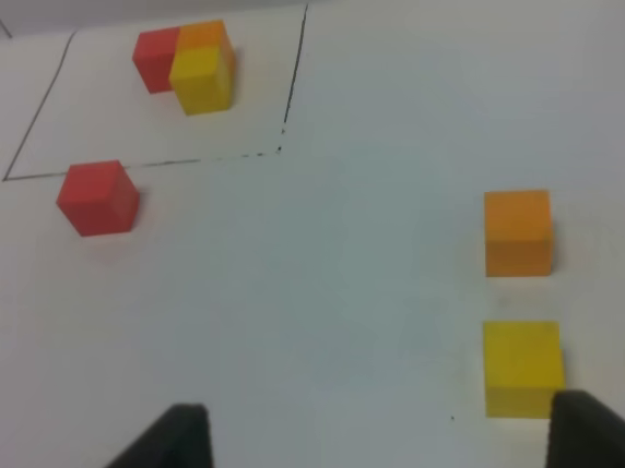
What's the remaining forward stroke to the yellow block @ <522, 367>? -> 0.202 m
Relative to the gripper, is the orange block @ <518, 232> on the left? (Y/N) -> N
Moving forward 0.1 m along where it's aimed, does the hand stay short of the orange block @ <518, 232>? (Y/N) -> Y
Lateral shift needed to align the end effector with the yellow block @ <522, 367>? -> Right by 0.094 m
